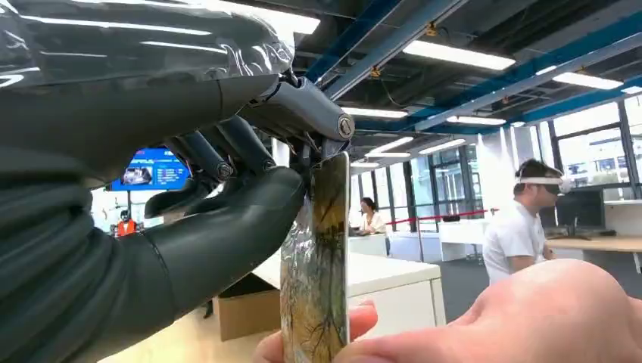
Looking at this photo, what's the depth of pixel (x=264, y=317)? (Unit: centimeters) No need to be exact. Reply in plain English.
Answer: Looking through the camera, pixel (x=264, y=317) is about 88 centimeters away.
